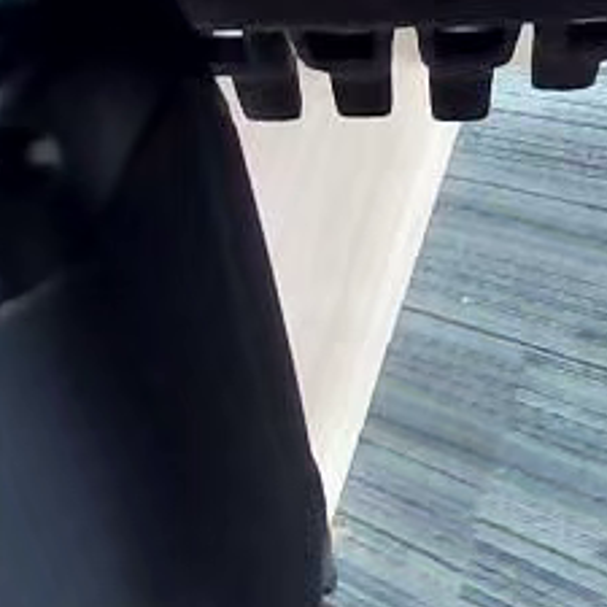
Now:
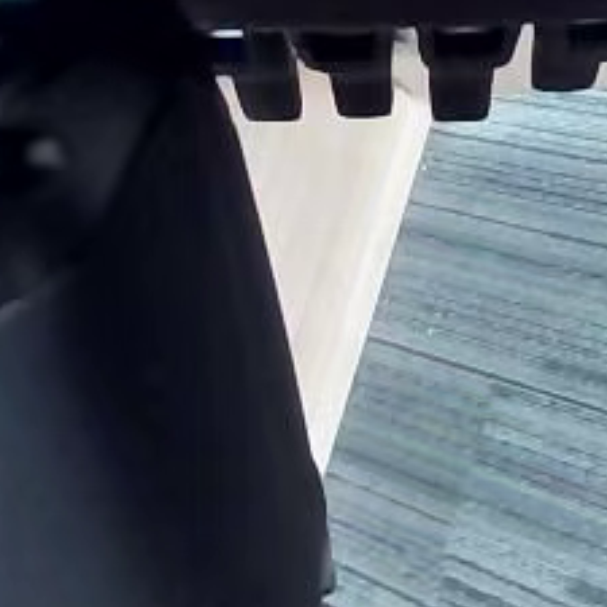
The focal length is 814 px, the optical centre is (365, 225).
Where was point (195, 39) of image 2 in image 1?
on the gripper
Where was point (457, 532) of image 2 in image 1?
[488, 497]
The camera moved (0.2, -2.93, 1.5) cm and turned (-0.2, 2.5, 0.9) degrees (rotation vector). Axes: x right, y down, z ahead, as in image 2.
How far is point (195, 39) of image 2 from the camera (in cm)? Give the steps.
Match in image 1: it moves with the camera, so can't triangulate
Estimated depth ≈ 6.8 cm
